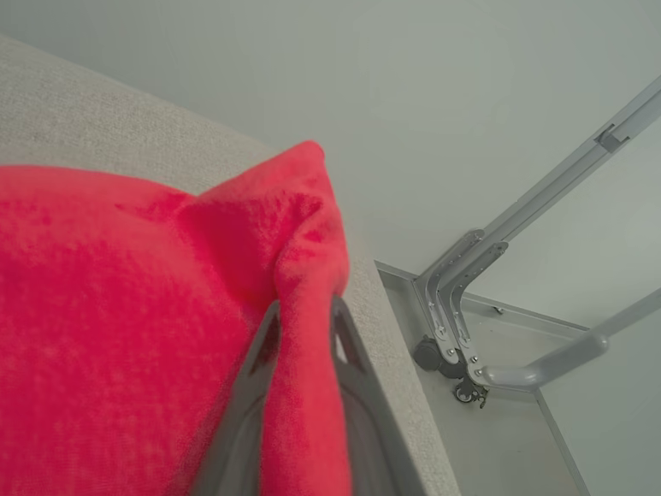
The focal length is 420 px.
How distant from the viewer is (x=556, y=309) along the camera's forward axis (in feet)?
3.75

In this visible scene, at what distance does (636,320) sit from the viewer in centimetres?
74.2

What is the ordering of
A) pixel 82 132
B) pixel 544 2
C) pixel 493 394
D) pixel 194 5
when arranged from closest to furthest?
1. pixel 82 132
2. pixel 194 5
3. pixel 544 2
4. pixel 493 394

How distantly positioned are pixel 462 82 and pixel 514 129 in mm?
144

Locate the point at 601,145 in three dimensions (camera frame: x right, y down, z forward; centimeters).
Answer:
(47.4, -17.8, 78.1)

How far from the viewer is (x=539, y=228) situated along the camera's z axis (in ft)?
2.99

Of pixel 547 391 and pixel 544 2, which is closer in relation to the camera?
pixel 544 2

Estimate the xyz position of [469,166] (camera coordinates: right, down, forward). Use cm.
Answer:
(24.2, -14.2, 77.1)

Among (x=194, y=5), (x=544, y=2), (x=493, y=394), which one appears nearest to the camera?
(x=194, y=5)

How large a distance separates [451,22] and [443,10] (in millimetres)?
20

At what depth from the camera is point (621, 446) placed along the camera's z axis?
67.9 cm

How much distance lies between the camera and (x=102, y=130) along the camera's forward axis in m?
0.21

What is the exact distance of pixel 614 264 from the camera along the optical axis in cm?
104.1

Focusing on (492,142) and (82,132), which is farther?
(492,142)

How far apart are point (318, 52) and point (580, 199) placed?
60.5cm

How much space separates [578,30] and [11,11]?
0.73m

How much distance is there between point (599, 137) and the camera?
2.537ft

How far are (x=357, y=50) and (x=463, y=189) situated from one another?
348mm

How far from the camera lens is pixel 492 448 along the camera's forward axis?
32.28 inches

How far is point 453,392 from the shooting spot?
865 mm

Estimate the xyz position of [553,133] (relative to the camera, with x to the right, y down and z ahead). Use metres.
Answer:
(0.377, -0.193, 0.754)

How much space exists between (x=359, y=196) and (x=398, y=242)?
0.17 meters

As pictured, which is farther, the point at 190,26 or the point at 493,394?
the point at 493,394
